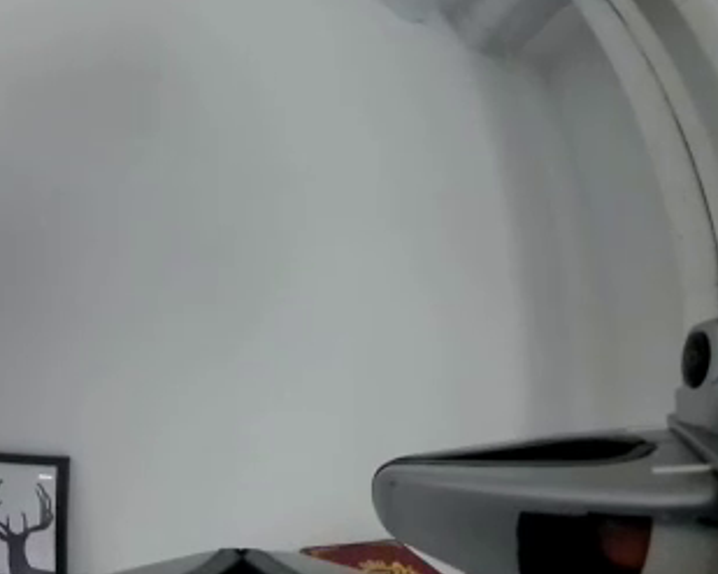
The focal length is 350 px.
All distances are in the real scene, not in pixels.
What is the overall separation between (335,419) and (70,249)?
1.604 feet

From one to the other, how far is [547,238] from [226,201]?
0.712 metres

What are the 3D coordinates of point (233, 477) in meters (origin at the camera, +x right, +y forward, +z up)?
(-0.168, 0.427, -0.271)

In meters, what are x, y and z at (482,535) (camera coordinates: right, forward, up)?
(0.034, 0.073, -0.056)

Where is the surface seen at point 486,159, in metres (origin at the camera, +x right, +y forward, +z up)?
(0.288, 0.822, 0.285)

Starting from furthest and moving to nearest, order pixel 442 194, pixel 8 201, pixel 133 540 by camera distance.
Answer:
1. pixel 442 194
2. pixel 8 201
3. pixel 133 540

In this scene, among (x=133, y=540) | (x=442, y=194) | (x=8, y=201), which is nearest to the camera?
(x=133, y=540)

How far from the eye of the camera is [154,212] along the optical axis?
48.4cm

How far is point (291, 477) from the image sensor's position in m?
0.464

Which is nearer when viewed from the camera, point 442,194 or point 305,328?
point 305,328

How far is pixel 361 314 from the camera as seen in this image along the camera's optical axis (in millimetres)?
583

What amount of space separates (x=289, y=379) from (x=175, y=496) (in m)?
0.244

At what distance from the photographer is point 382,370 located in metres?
0.575

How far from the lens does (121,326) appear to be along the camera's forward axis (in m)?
0.418

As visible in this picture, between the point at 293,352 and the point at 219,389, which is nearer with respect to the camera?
the point at 219,389

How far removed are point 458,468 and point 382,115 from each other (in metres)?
0.744

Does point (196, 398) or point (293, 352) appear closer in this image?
point (196, 398)

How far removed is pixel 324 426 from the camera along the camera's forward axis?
50.8 centimetres

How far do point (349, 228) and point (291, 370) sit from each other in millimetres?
259

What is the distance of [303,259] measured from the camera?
564 mm

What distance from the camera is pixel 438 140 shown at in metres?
0.768

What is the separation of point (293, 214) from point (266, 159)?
111mm

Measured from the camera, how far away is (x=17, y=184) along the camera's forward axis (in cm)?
40.2
